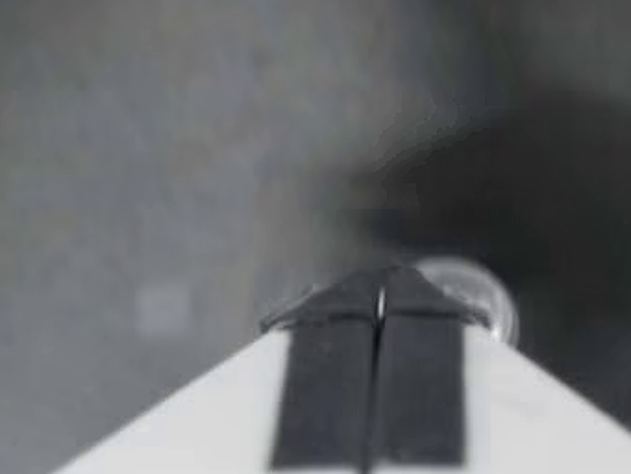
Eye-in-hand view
The dark table seen at (x=2, y=76) lies at roughly 52.0 centimetres from the camera.
The camera is separated from the point at (x=37, y=454) by 41.4 centimetres.
The estimated depth of the point at (x=313, y=136) from the camera is 47.4 centimetres.
Relative to the camera, the point at (x=395, y=152) sits at a depth of 46.3 centimetres.
